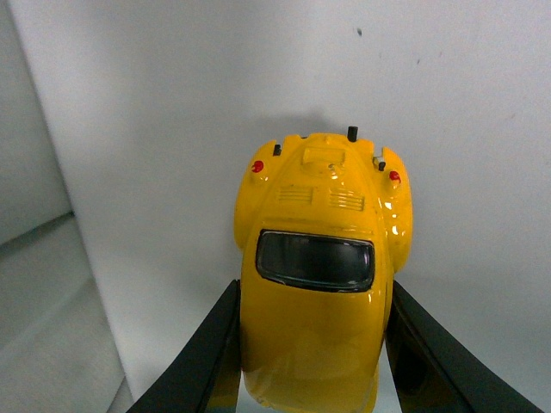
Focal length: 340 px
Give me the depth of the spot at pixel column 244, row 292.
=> 0.079m.
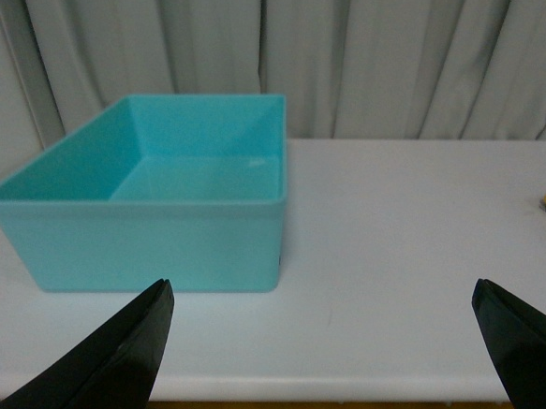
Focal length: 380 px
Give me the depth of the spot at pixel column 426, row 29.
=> 0.565m.
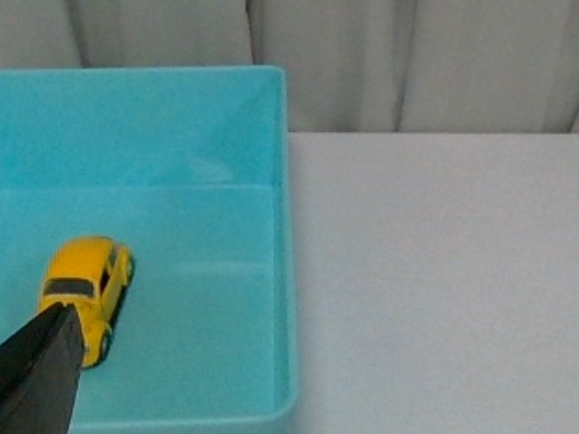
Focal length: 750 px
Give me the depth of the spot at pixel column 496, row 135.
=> 0.660m.
